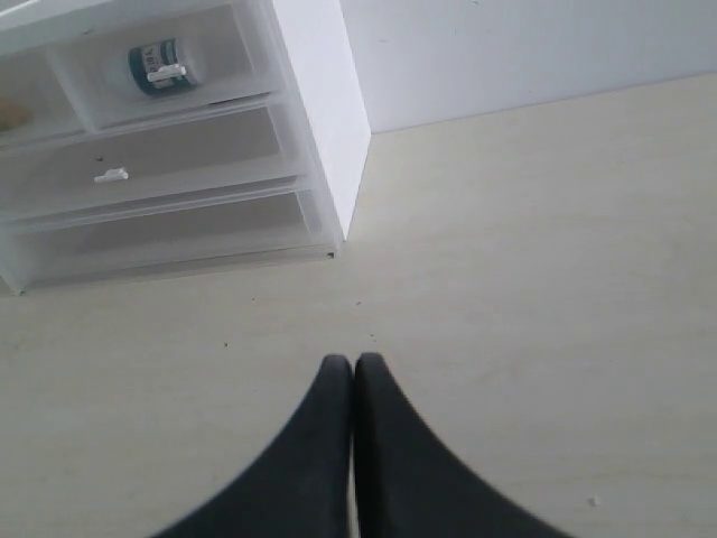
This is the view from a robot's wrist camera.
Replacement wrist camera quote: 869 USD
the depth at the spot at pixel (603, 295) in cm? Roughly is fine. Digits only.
37
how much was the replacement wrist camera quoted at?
It was quoted at 869 USD.
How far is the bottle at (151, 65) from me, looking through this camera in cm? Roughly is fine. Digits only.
43
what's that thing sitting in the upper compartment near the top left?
It's a light-coloured bottle or jar with a dark blue label, lying on its side.
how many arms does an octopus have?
Eight arms
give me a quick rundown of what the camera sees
A white shelf unit stands at the upper left on a pale wood-look surface, with a blue-labelled container on its upper level and part of a tan object at the left edge. The dark gripper fingers come in from the bottom, and the rest of the surface is mostly clear.
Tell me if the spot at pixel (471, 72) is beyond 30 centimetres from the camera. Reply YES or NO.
YES.
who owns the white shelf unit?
Can't tell who owns it from the photo.
